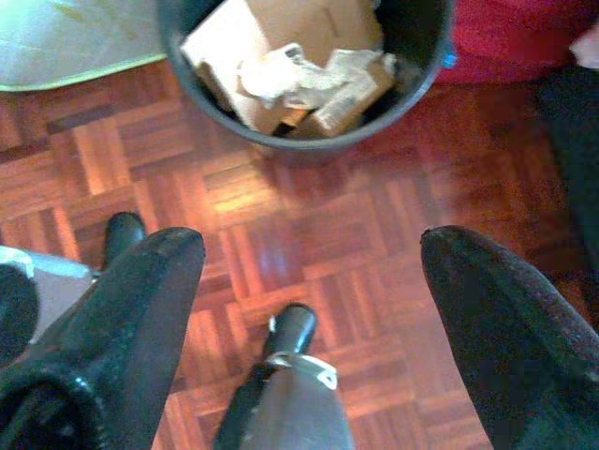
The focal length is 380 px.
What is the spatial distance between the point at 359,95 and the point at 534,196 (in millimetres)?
373

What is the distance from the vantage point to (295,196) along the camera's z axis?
2.120 feet

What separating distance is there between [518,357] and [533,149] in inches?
27.03

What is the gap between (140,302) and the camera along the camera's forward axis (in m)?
0.064

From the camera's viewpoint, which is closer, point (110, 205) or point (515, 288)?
point (515, 288)

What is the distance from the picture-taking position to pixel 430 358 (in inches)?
24.85

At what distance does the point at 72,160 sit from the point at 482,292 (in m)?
0.749

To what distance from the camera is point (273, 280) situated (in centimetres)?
64.3

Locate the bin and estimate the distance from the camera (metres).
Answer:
(309,130), 0.504 metres

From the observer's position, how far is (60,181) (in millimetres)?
669

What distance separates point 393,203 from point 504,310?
0.580m

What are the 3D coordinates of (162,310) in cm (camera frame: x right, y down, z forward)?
(-2.6, 1.7, 7.3)

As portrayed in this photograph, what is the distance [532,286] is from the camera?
6.6 cm

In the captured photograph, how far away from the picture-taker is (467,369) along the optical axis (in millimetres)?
81

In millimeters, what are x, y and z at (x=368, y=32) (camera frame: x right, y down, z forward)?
(89, -239, 473)

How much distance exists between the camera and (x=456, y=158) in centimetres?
63.3

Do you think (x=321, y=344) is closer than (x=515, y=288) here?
No

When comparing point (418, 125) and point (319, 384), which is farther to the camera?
point (418, 125)
